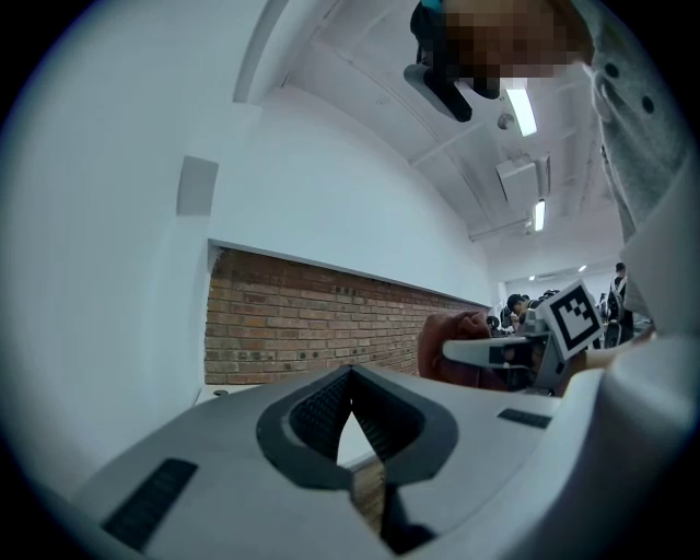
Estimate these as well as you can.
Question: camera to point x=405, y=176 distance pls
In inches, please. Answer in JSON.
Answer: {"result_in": 73.6}

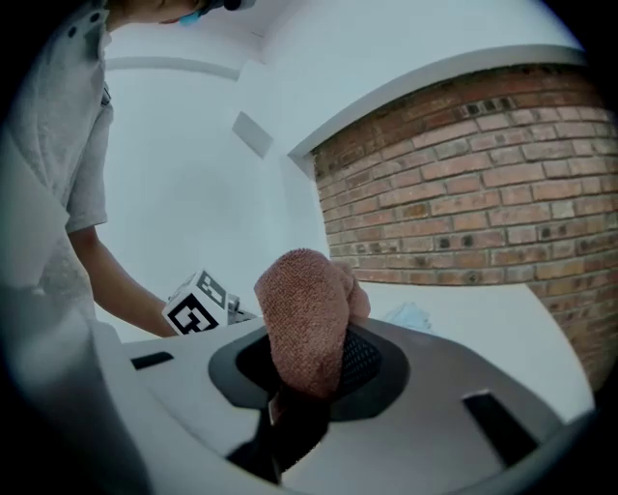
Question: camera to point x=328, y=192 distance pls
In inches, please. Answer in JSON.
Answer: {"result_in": 28.5}

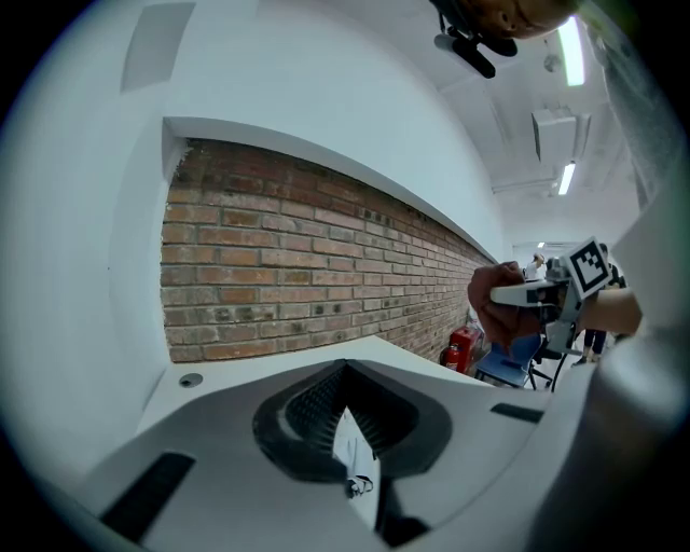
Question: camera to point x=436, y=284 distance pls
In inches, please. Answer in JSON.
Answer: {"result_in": 44.9}

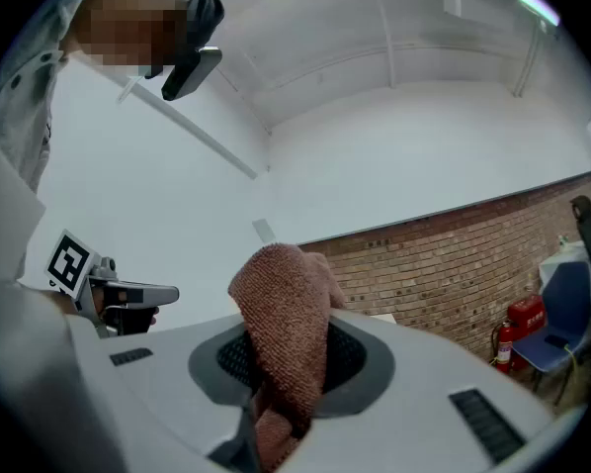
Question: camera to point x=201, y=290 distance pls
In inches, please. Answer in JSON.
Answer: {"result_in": 32.0}

